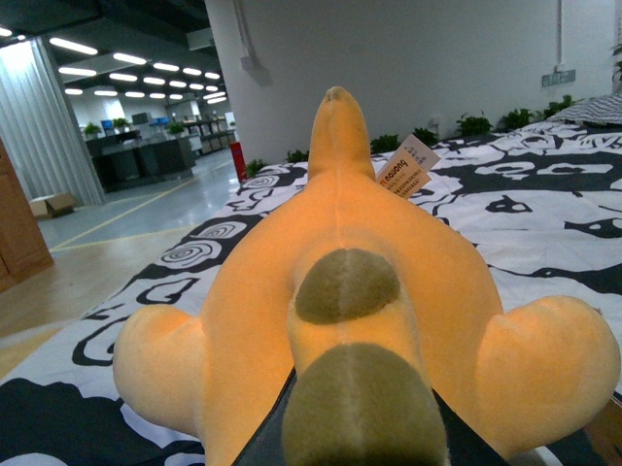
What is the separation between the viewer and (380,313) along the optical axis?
7.4cm

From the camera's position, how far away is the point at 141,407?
0.473ft

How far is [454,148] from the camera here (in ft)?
4.140

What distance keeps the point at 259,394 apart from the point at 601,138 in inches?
45.41

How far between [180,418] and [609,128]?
4.318 ft

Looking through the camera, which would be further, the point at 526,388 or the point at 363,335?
the point at 526,388

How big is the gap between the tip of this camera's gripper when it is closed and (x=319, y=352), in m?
0.030

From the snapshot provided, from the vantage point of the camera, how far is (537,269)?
0.416 metres

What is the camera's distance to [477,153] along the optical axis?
1091mm

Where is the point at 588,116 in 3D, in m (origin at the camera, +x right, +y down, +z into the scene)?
(0.893, -0.387, 1.232)

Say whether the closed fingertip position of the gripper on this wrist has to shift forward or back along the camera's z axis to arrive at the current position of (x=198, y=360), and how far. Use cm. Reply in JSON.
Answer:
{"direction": "forward", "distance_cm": 3.3}

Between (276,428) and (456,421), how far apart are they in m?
0.029

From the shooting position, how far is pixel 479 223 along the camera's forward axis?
0.578 metres

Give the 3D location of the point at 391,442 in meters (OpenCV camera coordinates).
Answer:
(0.012, 0.030, 0.057)

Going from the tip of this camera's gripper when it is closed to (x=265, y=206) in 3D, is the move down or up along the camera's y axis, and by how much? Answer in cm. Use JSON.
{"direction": "up", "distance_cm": 10.0}

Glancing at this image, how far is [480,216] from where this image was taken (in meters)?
0.607

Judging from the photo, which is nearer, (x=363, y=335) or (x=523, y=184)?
(x=363, y=335)

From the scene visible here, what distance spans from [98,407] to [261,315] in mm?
275

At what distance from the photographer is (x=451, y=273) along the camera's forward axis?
0.428 ft

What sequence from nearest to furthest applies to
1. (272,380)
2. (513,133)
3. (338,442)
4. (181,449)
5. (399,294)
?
(338,442) → (399,294) → (272,380) → (181,449) → (513,133)

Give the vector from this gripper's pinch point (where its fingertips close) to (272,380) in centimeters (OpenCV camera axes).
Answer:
(-1.9, 2.0, 1.4)

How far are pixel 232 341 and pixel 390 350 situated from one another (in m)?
0.071

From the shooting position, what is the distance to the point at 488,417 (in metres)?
0.118

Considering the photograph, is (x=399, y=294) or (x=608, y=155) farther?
(x=608, y=155)

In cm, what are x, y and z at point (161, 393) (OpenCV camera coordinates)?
(-5.4, 5.6, 13.8)

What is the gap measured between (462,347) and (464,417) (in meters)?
0.021

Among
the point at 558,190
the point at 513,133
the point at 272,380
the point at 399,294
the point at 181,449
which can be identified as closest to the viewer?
the point at 399,294
